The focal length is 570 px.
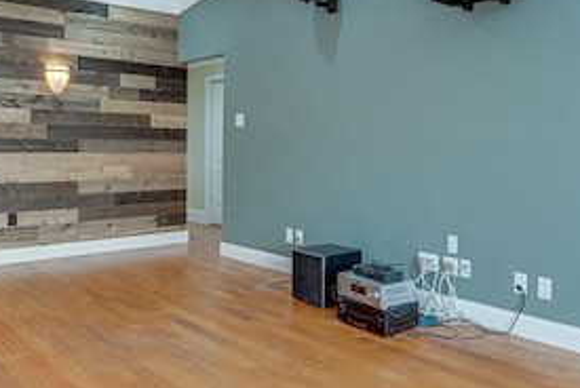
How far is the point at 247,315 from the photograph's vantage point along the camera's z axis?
402cm

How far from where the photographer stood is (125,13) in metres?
6.12

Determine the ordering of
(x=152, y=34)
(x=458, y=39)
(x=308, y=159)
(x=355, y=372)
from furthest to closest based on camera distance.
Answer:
1. (x=152, y=34)
2. (x=308, y=159)
3. (x=458, y=39)
4. (x=355, y=372)

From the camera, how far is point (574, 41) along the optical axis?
311cm

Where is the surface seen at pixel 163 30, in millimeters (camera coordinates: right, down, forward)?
(-1371, -1829, 6383)

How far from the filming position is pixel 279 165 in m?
5.17

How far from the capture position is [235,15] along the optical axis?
558cm

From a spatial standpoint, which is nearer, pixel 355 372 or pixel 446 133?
pixel 355 372

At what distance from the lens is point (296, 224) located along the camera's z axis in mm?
5037

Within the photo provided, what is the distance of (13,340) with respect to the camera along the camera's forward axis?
360 cm

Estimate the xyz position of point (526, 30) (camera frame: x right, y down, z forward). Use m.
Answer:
(1.45, -1.00, 3.31)

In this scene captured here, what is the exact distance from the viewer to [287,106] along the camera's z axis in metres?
5.04

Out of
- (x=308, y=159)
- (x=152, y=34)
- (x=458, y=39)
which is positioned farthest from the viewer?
(x=152, y=34)

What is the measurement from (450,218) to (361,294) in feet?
2.57

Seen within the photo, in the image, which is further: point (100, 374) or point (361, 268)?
point (361, 268)

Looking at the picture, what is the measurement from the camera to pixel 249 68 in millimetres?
5434

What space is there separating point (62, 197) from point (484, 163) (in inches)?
164

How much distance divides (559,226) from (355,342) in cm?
139

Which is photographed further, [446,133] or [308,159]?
[308,159]

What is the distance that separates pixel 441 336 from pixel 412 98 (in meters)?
1.62

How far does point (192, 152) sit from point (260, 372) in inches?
215

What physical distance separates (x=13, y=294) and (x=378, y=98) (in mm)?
3105

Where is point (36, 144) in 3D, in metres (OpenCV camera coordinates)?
(-2.38, -0.50, 5.69)
